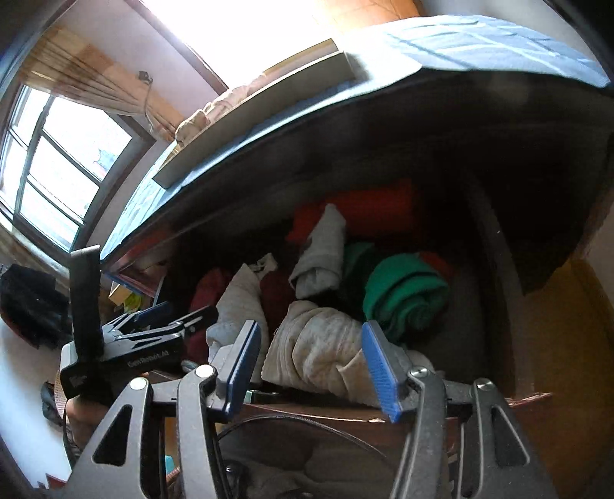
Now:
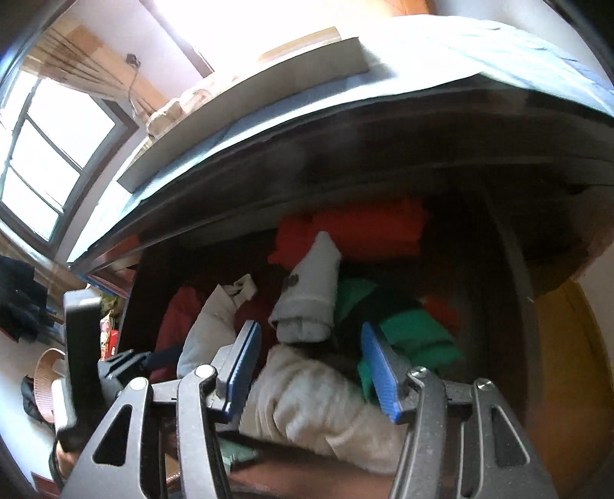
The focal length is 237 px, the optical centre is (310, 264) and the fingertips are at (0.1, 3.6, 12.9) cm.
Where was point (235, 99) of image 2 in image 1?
[251, 108]
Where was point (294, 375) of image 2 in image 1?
[309, 318]
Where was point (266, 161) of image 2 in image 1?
[279, 151]
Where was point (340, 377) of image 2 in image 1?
[349, 318]
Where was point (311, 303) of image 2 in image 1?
[323, 257]
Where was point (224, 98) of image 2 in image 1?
[243, 108]
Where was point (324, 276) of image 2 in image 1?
[333, 236]
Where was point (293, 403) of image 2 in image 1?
[309, 337]
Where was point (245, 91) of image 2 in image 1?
[259, 102]
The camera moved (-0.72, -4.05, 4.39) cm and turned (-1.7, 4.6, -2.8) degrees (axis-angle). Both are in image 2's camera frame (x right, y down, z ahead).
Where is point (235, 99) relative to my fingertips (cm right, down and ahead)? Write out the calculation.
Same point in image 1: (251, 108)
Lens distortion: too large to triangulate
Estimated depth ≈ 14.4 cm
Right of the camera ≈ -5.9 cm
Down from the camera ≈ -12.8 cm
From the fingertips = (right, down, depth) − fingertips = (-5.9, -12.8, 14.4) − (0.1, 3.6, 12.9) = (-6.0, -16.4, 1.5) cm
Between the fingers? no
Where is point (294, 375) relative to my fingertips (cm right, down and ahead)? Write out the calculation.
Same point in image 1: (309, 318)
Lens distortion: too large to triangulate
Estimated depth ≈ 15.8 cm
Right of the camera ≈ -1.2 cm
Down from the camera ≈ 8.1 cm
From the fingertips = (right, down, depth) − fingertips = (-1.2, 8.1, 15.8) − (0.1, 3.6, 12.9) = (-1.3, 4.5, 2.9) cm
Between the fingers? no
